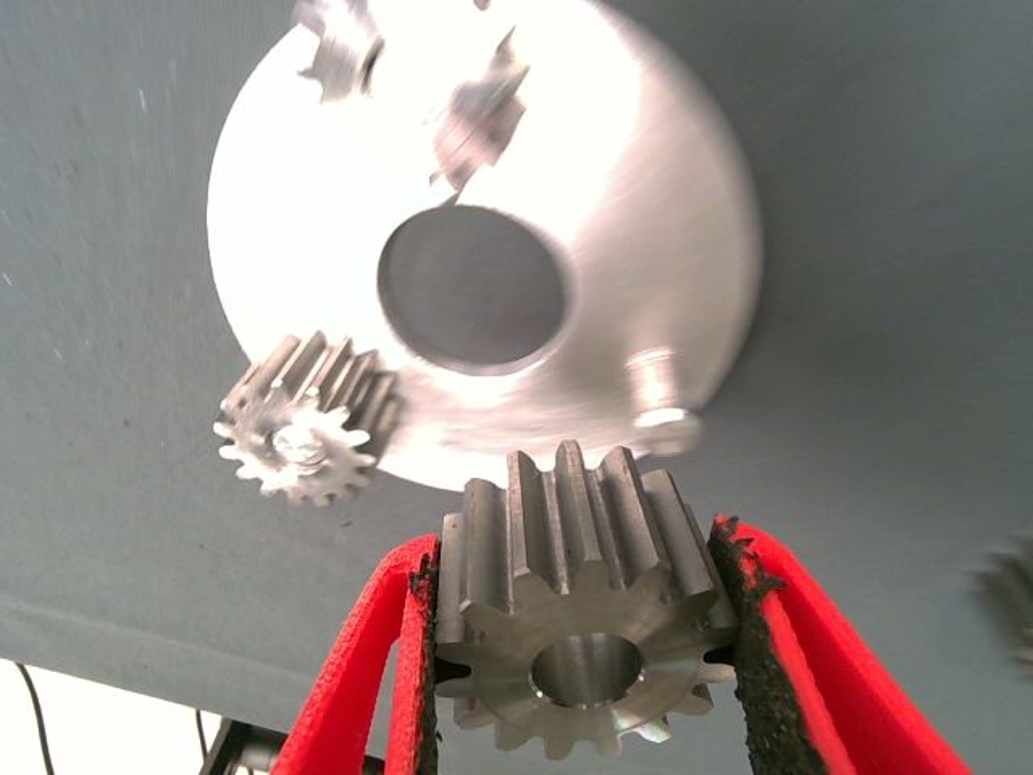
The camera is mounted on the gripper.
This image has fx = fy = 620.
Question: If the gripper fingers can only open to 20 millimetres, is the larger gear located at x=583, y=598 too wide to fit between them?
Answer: Yep

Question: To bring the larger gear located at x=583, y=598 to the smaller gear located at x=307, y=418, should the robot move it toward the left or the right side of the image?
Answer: Left

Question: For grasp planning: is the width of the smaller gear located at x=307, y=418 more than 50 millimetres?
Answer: Nope

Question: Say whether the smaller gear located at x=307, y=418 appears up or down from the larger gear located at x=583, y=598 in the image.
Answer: Up

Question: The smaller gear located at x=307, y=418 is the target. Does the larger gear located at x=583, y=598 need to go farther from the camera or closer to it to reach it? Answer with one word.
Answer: Farther

